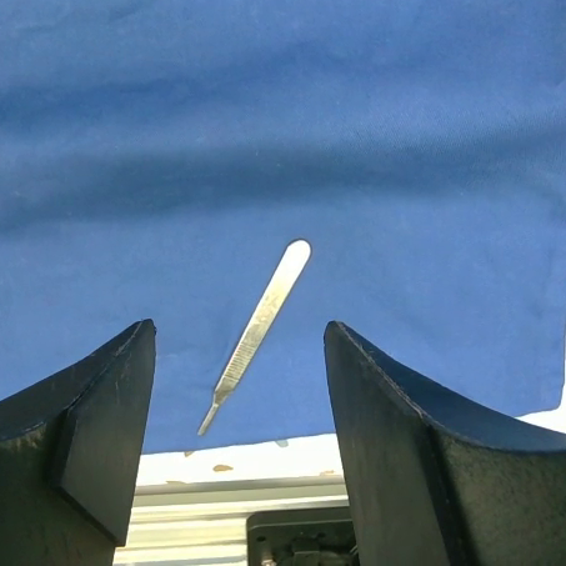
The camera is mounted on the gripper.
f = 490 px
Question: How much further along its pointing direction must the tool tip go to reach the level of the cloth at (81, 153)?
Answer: 2.6in more.

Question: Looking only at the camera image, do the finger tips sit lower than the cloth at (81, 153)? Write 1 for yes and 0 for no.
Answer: 1.

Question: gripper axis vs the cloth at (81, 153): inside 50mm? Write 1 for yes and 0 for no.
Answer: 0

